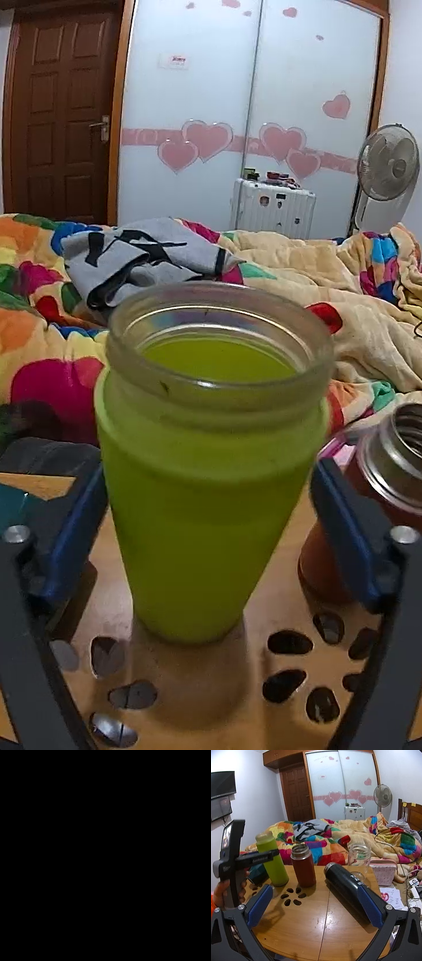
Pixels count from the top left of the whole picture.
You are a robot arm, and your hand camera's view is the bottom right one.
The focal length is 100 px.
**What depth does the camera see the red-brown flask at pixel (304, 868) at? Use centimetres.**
26.9 centimetres

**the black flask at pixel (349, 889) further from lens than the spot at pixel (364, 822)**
nope

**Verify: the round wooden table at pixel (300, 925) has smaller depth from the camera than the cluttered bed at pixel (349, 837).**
yep

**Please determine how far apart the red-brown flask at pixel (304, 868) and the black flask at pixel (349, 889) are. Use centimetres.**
12.9 centimetres

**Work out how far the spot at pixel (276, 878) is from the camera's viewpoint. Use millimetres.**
305 millimetres

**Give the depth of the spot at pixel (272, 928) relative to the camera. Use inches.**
7.3 inches

